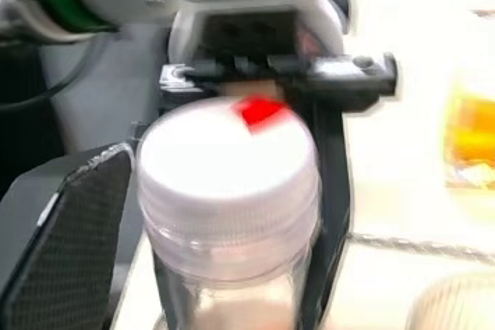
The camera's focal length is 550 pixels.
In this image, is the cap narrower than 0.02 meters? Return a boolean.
false
